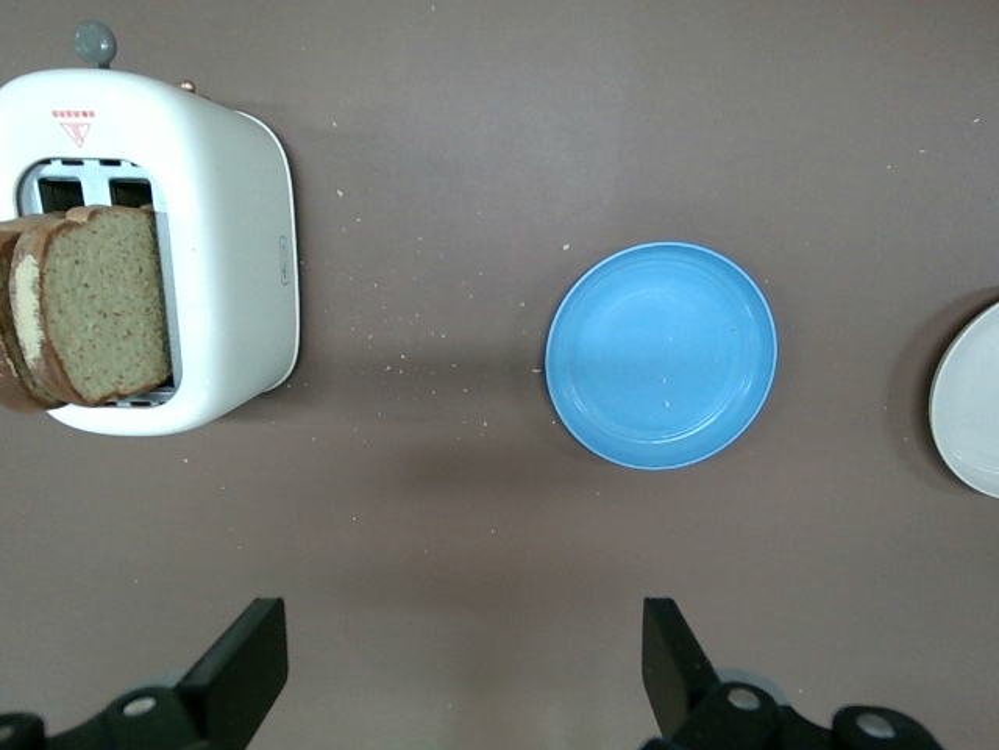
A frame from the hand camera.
Does the blue plate at (x=661, y=358) fall inside the left half of the frame?
No.
If this photo were flipped horizontally, would the white toaster appear on the left or right side of the gripper?
Right.
